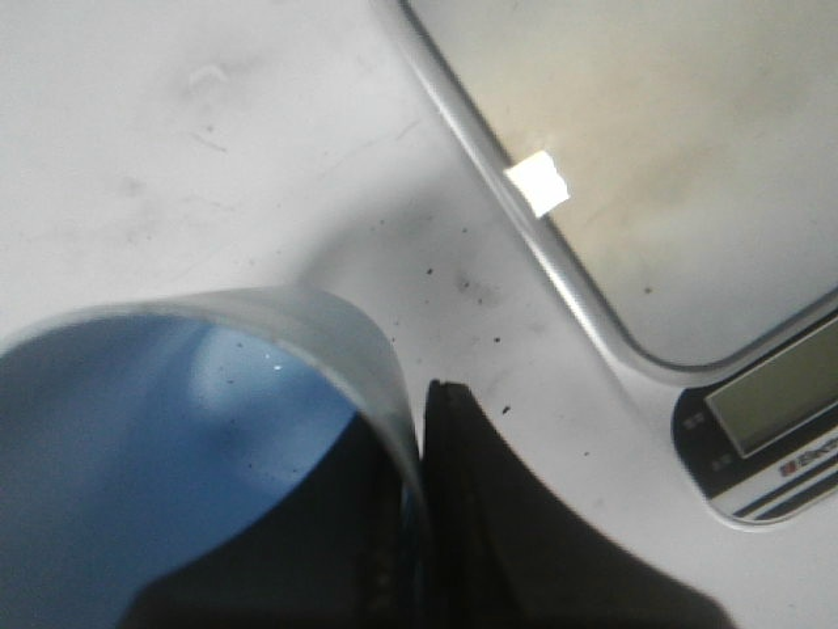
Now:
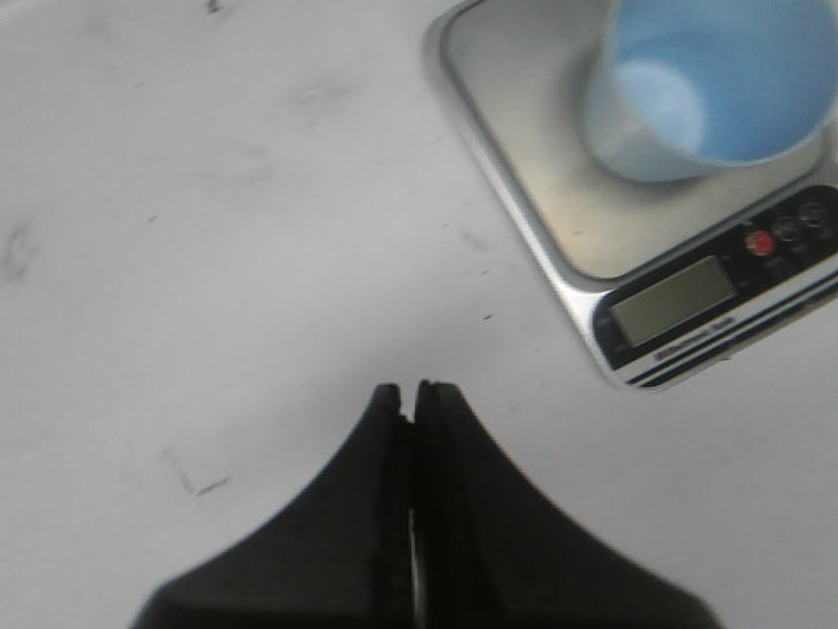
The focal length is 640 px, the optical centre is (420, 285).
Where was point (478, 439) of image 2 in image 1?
on the gripper
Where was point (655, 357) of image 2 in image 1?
[782, 470]
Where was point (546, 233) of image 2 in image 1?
[588, 300]
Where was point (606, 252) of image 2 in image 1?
[695, 322]
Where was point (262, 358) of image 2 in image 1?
hidden
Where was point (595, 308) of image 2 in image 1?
[677, 402]
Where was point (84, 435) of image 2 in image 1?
out of view
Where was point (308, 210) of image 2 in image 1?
[216, 269]
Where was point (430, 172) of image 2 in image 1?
[395, 190]
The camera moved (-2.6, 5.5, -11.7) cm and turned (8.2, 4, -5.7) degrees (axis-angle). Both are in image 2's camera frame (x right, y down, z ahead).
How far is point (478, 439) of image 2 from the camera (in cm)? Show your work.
In image 1: it moves with the camera, so can't triangulate
Depth by eye ≈ 9.5 cm
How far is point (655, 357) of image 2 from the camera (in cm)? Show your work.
In image 1: (782, 470)
Lens distortion: small
With the camera's turn undone = (782, 470) rotated by (-8.2, -4, 5.7) degrees = (719, 600)
Parallax in y = 600 - 357 = 243 px
Pixels from centre = 600 - 285 = 315 px
Depth = (focal length * move down - pixels from centre * move ahead) / parallax = (640 * 5.5 - 315 * (-11.7)) / 243 = (3520 - (-3685.5)) / 243 = 7205.5 / 243 = 29.7 cm
